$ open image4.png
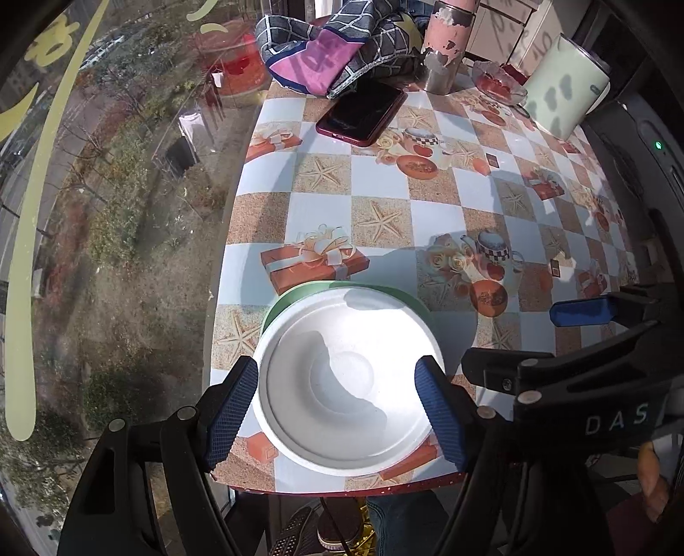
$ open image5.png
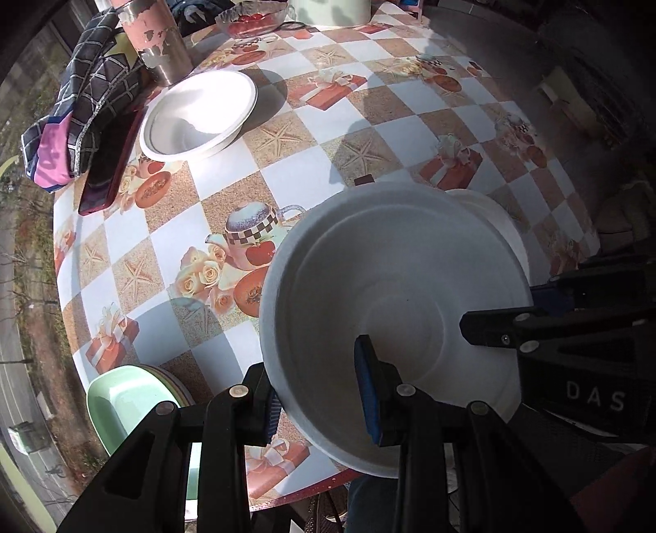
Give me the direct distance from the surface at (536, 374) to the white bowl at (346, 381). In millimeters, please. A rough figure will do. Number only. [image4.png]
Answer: 159
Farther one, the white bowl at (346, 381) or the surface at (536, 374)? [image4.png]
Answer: white bowl at (346, 381)
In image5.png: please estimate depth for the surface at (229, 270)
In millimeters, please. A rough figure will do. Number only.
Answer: 202
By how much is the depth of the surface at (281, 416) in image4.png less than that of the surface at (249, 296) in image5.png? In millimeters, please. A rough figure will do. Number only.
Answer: 28
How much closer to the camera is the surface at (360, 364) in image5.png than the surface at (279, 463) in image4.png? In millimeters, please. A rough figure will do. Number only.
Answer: 104
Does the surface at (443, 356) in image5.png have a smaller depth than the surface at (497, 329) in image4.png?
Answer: Yep
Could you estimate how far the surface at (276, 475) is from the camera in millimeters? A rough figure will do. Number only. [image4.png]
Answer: 202
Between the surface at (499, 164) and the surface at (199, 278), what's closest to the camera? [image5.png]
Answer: surface at (199, 278)
